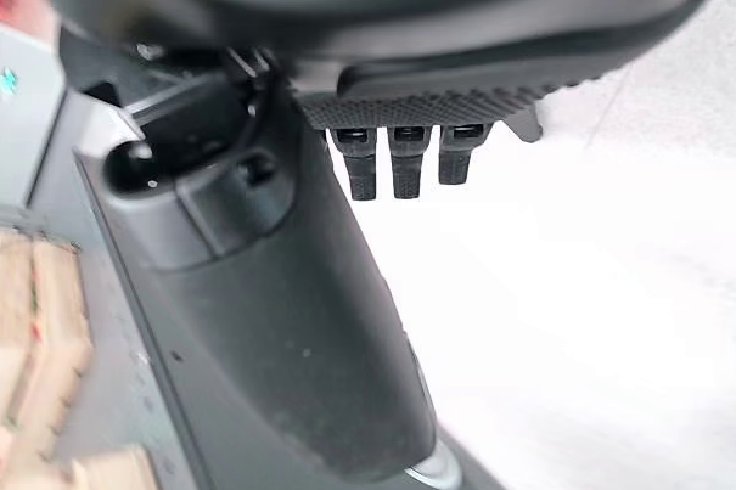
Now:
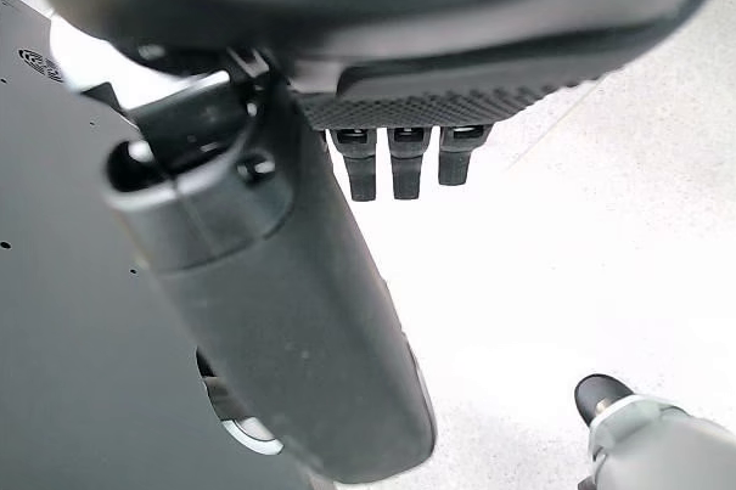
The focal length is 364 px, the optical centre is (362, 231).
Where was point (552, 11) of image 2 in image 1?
on the gripper
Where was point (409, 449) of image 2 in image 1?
on the gripper
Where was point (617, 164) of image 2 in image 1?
[716, 88]
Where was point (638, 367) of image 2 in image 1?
out of view
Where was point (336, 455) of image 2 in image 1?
on the gripper
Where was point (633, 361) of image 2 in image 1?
out of view
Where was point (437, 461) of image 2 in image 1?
[638, 441]
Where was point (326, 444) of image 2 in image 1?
on the gripper
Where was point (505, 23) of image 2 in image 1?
on the gripper
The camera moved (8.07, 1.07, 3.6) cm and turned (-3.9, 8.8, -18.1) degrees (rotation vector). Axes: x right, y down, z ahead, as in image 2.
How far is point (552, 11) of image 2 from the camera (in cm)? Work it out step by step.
In image 1: it moves with the camera, so can't triangulate
Depth ≈ 4.7 cm
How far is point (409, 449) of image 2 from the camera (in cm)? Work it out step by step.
In image 1: it moves with the camera, so can't triangulate
Depth ≈ 7.3 cm
